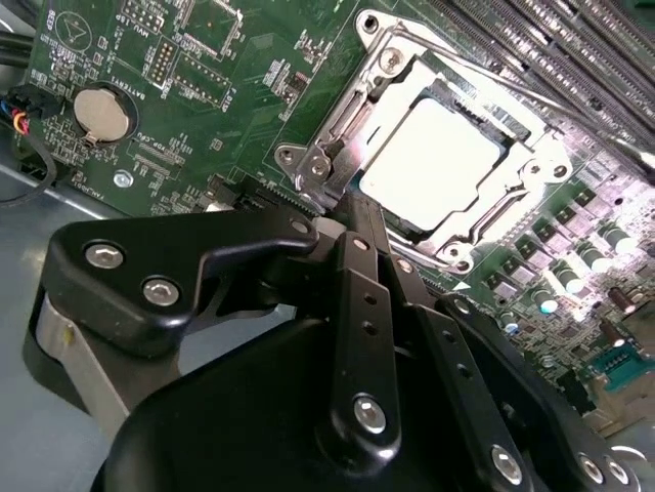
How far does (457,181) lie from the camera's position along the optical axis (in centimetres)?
15.7

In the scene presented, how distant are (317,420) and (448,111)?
11.7 cm

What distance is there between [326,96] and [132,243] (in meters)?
0.10

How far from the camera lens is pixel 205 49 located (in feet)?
0.47

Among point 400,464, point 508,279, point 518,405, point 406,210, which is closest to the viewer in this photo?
point 400,464

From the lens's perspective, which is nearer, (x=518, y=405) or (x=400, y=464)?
(x=400, y=464)

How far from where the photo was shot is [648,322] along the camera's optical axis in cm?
19.3

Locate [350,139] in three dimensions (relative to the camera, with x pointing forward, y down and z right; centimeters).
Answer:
(15.0, -3.8, 0.9)

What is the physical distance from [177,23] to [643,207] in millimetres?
197

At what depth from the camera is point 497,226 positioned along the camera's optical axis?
17.4cm

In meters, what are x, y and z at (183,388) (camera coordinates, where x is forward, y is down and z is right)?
(0.061, 0.022, -0.021)

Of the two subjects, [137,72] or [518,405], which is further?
[137,72]

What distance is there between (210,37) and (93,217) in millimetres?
90

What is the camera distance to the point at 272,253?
0.340 feet

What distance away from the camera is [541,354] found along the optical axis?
0.22 meters

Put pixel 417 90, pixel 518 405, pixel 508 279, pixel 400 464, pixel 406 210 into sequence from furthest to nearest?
1. pixel 508 279
2. pixel 406 210
3. pixel 417 90
4. pixel 518 405
5. pixel 400 464

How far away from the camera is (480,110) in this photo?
0.479 feet

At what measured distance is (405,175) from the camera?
156mm

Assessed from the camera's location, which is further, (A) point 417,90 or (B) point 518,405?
(A) point 417,90

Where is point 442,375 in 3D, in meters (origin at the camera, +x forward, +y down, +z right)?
(0.079, 0.026, 0.023)

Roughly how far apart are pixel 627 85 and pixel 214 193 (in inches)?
6.09

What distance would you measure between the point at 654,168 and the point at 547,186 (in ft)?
0.13

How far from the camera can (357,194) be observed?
0.537 ft
